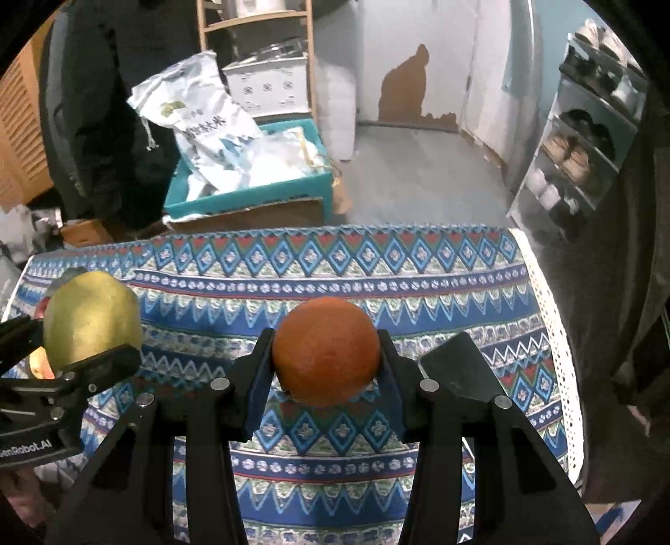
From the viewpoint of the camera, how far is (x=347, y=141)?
1059 mm

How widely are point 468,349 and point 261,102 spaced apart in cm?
72.2

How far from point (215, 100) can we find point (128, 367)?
60.0cm

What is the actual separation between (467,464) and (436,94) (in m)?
1.753

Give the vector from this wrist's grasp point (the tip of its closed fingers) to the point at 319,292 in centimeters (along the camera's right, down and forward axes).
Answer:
(-0.6, -1.0, 18.4)

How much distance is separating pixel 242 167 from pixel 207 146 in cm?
9.0

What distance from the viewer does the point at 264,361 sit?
3.71 inches

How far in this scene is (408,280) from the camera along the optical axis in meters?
0.316

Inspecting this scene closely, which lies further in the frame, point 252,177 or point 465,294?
point 252,177

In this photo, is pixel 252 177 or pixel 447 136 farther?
pixel 447 136

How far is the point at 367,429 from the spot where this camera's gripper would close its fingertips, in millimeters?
160

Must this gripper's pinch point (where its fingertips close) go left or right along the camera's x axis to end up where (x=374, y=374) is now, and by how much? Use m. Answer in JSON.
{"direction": "right", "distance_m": 0.019}

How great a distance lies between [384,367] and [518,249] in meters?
0.347

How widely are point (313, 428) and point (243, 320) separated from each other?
0.148m

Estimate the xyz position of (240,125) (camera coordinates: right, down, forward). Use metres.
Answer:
(-0.203, -0.355, 0.536)

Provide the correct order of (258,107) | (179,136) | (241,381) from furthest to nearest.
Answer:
(258,107)
(179,136)
(241,381)

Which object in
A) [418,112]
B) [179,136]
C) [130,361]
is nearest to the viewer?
[130,361]

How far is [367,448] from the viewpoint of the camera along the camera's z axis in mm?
209

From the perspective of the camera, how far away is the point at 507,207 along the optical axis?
3.190 feet

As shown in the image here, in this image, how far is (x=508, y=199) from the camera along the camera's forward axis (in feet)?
3.310

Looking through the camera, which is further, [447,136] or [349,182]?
[447,136]

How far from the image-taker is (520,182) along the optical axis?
95.8 centimetres

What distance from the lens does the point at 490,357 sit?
0.249 metres

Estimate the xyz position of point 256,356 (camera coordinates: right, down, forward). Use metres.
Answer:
(-0.026, 0.033, 0.096)

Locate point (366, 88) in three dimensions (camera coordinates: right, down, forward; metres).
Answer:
(0.248, -1.068, 1.225)

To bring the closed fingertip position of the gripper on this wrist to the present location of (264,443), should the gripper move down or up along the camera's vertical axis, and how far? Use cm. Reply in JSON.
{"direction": "down", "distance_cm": 13.7}

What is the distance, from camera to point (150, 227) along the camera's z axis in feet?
2.397
